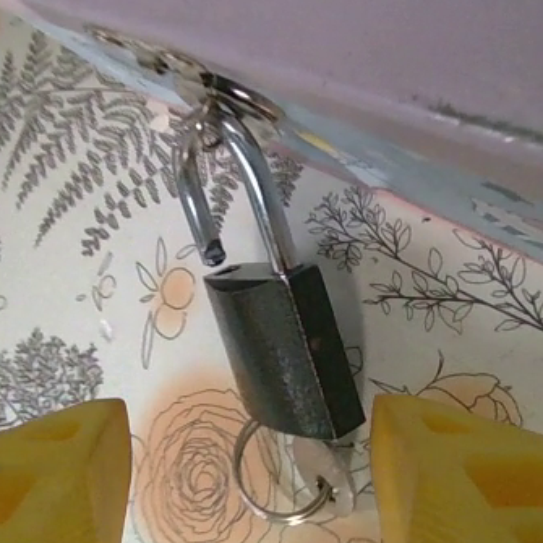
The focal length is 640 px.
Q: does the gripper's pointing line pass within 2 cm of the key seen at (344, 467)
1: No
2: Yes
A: 1
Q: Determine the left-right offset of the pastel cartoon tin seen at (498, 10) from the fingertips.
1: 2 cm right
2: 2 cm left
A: 1
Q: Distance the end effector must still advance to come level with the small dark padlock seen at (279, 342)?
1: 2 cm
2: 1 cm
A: 1
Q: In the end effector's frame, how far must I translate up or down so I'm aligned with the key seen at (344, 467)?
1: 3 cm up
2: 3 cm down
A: 2
